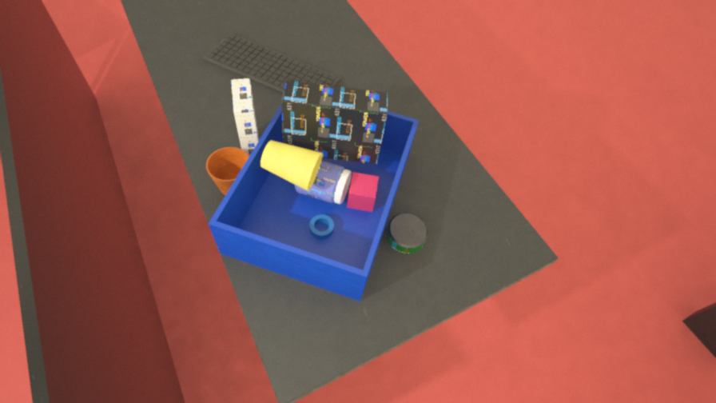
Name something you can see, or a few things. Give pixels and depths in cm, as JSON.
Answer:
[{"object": "box", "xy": [244, 114], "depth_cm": 85.4}, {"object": "cup", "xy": [226, 166], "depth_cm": 95.6}, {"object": "cube", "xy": [363, 192], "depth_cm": 91.3}]

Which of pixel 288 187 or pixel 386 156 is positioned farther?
pixel 386 156

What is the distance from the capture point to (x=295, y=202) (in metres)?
0.951

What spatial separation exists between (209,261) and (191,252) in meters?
0.091

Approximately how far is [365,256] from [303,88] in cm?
36.3

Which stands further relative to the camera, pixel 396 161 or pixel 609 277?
pixel 609 277

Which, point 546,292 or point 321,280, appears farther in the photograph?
point 546,292

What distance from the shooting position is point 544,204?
207.9 cm

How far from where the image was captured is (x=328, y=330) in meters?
0.806

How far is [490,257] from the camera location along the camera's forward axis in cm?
92.3

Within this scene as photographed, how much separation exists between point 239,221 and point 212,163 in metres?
0.141

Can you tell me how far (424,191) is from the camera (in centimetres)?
100.4

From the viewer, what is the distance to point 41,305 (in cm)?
69.6

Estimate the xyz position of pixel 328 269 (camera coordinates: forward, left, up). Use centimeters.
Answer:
(76.6, 5.2, -12.1)

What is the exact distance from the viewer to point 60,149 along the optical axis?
1163mm

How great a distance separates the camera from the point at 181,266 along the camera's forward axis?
1.739 metres

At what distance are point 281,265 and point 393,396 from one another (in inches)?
38.08

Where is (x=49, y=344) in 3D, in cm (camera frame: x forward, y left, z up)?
(67.2, 48.2, -22.3)
